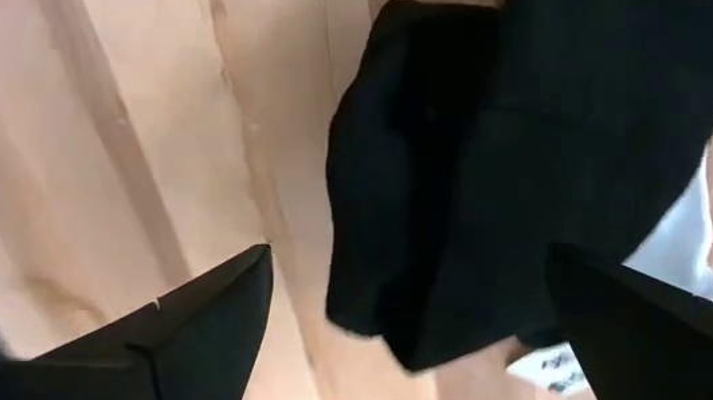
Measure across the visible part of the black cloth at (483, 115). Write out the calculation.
Actual span ≈ 11.0 cm
Endpoints: (363, 60), (673, 202)
Span in the image = sqrt((673 - 363)^2 + (202 - 60)^2) = 341 px
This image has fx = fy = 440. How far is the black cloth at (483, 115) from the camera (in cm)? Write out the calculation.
Depth = focal length * actual span / span in the image = 440 * 11.0 / 341 = 14.2 cm
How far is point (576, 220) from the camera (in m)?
0.14
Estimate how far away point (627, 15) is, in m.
0.12
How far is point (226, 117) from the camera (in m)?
0.16
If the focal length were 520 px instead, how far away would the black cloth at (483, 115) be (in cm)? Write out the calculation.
Depth = focal length * actual span / span in the image = 520 * 11.0 / 341 = 16.8 cm
